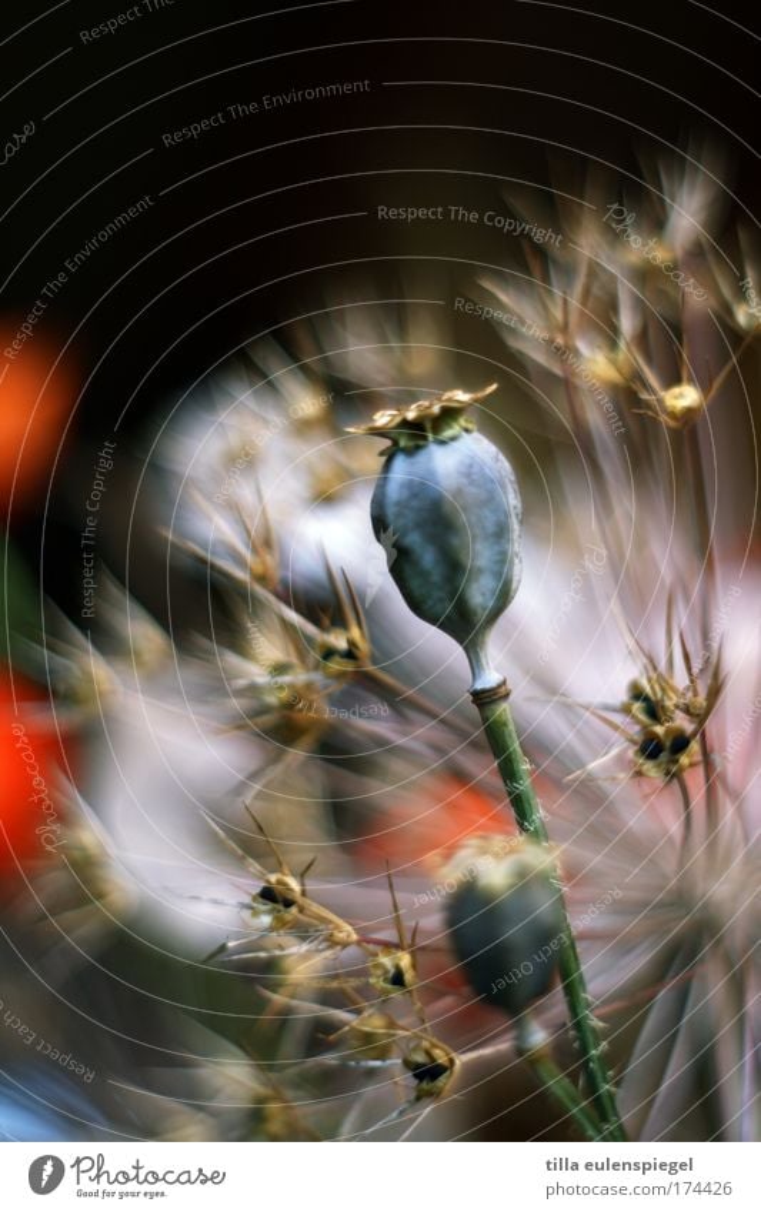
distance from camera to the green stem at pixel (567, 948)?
It's roughly 317 millimetres from the lens.

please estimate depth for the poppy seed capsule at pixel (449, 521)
Around 307 millimetres.

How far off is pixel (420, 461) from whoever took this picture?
Approximately 311 millimetres.

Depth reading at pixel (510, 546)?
Close to 313 millimetres.

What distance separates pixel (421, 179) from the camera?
Estimated at 317 millimetres.

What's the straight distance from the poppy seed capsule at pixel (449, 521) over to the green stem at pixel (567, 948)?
Around 69 millimetres, point to point.

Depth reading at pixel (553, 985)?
Somewhere near 317 millimetres.

